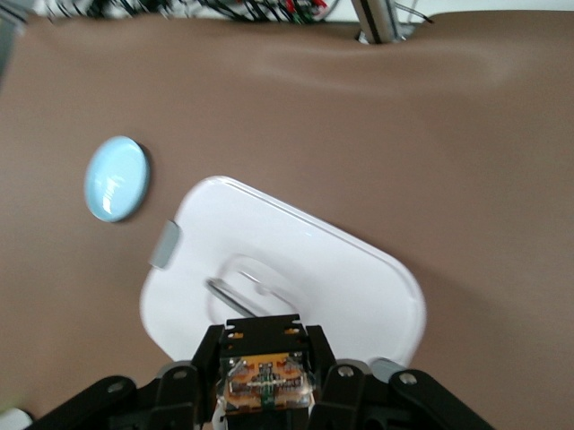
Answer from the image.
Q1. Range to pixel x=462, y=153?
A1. approx. 0.464 m

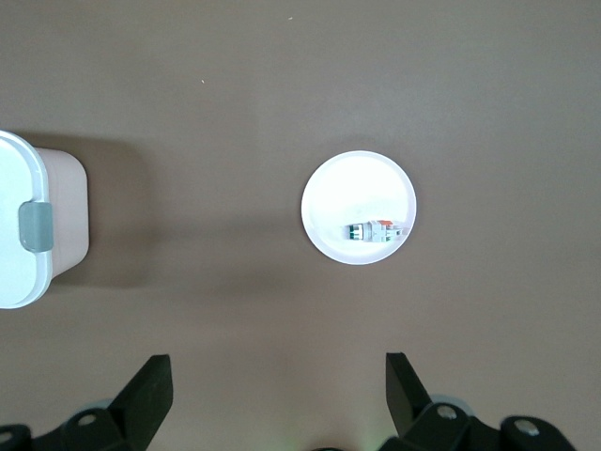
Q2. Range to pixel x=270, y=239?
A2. approx. 0.617 m

